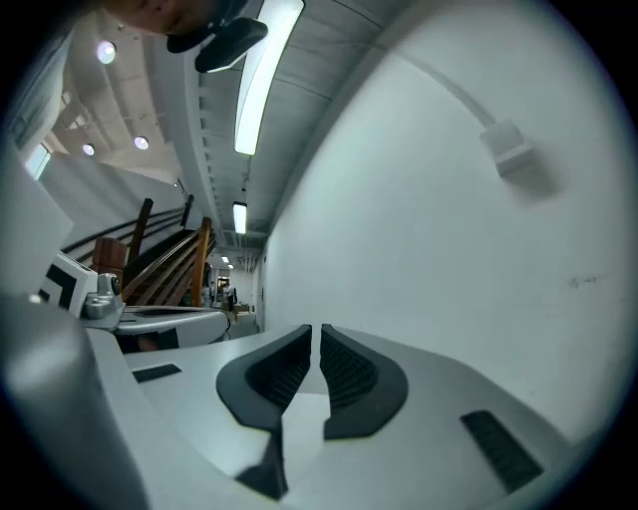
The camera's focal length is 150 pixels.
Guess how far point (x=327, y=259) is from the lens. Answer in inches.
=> Around 30.7 inches
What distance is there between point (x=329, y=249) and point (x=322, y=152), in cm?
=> Around 73.3 centimetres
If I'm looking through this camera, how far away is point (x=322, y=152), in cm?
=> Around 97.1 centimetres
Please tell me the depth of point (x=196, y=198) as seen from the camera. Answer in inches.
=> Around 66.6 inches
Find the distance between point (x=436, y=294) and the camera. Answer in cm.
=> Around 29.4 centimetres
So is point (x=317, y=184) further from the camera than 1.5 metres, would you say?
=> Nope
